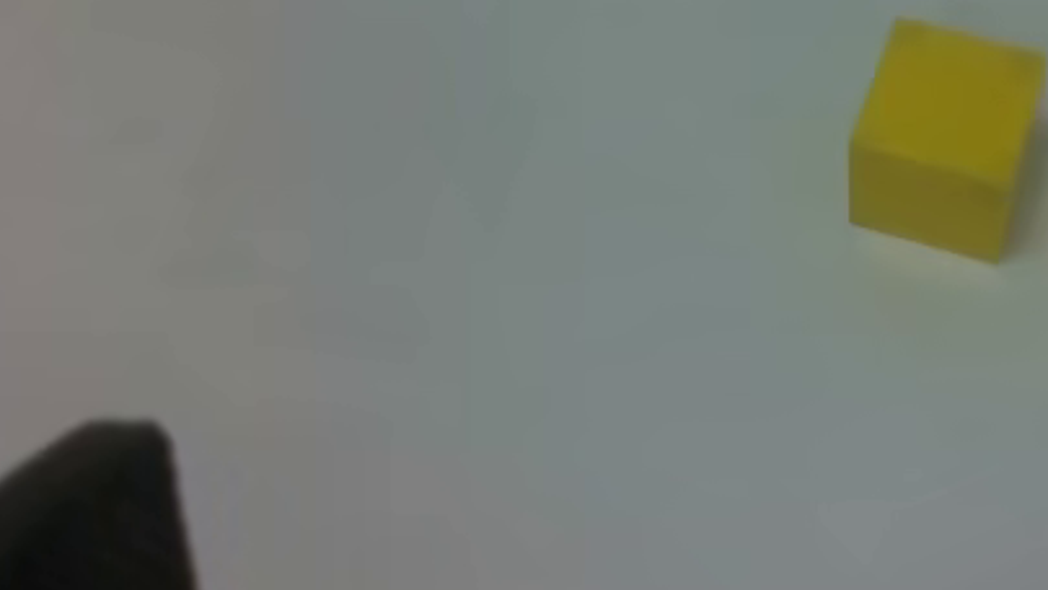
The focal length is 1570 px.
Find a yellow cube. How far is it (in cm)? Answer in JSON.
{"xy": [948, 138], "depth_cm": 37.4}
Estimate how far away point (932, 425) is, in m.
0.364
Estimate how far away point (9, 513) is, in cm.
10.0
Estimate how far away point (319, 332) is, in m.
0.382
